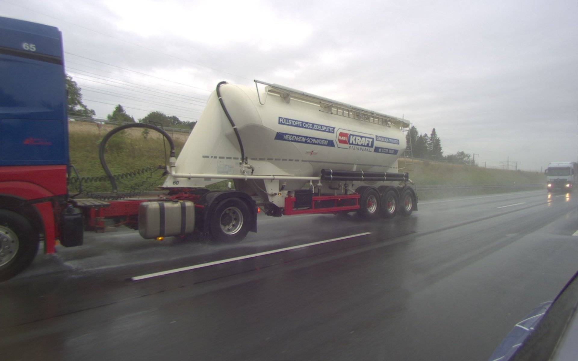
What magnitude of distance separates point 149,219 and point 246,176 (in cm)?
237

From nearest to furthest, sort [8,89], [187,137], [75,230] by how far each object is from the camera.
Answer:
[8,89] < [75,230] < [187,137]

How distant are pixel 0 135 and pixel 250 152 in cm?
478

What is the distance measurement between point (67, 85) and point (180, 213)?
275 centimetres

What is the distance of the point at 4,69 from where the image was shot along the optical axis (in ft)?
15.2

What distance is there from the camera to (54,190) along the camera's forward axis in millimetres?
4551

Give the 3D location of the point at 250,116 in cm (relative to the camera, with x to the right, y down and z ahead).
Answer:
(-88, -147, 747)

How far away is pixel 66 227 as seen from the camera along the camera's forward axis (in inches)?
185

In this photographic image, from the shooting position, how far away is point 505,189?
39.1 m

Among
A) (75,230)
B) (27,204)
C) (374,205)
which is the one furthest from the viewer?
(374,205)

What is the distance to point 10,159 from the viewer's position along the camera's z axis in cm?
427

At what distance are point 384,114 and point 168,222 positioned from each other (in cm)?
818

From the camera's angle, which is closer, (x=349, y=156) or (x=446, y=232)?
(x=446, y=232)

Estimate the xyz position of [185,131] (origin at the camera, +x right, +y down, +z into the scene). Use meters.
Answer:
(-2.33, -1.03, 7.01)

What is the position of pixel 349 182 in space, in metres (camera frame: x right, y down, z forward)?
(2.25, 0.17, 10.44)

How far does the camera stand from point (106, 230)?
5004 millimetres

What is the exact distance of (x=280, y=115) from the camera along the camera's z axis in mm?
7579

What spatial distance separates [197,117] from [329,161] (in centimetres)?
407

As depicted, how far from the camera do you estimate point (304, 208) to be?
805 cm

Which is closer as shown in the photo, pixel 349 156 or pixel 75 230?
pixel 75 230

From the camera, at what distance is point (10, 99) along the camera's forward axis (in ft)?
13.7

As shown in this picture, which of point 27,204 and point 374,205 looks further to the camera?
point 374,205

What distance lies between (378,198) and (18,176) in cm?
962
